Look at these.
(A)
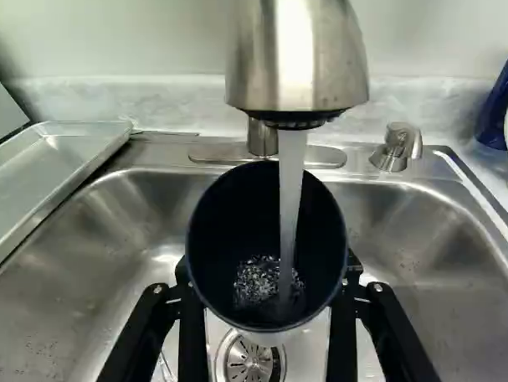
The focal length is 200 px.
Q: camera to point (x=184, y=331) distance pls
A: 9.7 centimeters
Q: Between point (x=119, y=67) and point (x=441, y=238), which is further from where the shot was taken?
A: point (x=119, y=67)
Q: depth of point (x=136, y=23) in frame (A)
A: 32.7 centimeters
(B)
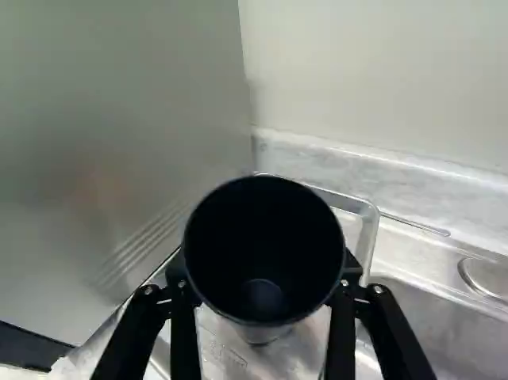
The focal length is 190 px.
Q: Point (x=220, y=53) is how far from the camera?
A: 22.6 centimeters
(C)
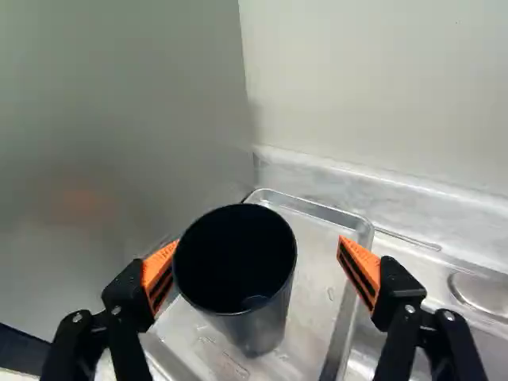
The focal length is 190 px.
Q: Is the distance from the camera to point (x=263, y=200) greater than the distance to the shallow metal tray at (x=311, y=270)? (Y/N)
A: Y
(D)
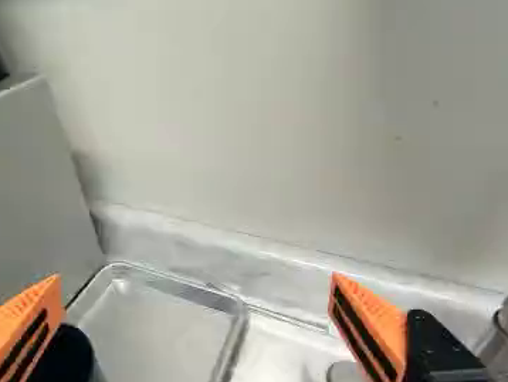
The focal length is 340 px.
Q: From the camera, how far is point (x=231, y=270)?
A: 48.4 centimeters
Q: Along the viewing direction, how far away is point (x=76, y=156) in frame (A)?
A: 36.8 centimeters
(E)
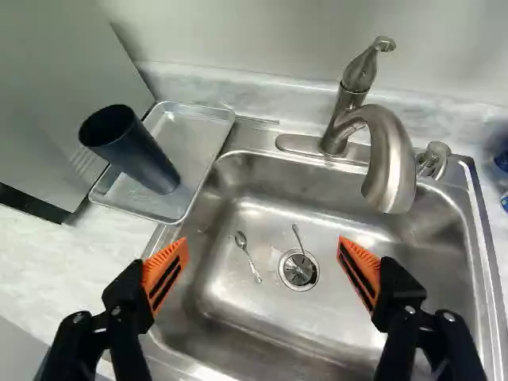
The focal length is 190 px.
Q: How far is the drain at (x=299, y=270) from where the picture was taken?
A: 53.5 centimeters
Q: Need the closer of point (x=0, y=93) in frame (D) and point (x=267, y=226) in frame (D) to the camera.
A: point (x=0, y=93) in frame (D)
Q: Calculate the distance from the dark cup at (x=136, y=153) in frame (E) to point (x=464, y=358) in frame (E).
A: 39.2 centimeters
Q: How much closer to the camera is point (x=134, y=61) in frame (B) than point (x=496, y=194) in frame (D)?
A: 21.3 centimeters
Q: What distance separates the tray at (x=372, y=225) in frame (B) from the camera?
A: 28.7 centimeters
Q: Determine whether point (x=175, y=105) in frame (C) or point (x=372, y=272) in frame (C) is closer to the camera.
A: point (x=372, y=272) in frame (C)
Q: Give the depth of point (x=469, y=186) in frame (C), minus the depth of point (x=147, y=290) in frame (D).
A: -22.6 centimeters
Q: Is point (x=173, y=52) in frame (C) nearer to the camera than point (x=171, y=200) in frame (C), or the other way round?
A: point (x=173, y=52) in frame (C)
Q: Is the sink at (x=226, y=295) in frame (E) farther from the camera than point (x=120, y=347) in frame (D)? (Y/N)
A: Y
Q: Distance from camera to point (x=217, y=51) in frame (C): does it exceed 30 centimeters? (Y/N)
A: N
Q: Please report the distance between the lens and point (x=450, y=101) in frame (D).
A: 33.1 centimeters
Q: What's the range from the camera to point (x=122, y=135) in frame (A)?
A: 36.5 centimeters
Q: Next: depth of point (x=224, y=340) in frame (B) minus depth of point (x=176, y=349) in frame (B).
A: 12.4 centimeters
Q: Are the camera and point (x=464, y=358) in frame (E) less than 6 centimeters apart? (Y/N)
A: N
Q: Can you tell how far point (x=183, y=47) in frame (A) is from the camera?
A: 34.1 centimeters
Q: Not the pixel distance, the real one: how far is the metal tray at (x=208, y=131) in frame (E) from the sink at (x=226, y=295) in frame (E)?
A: 44.1 centimeters
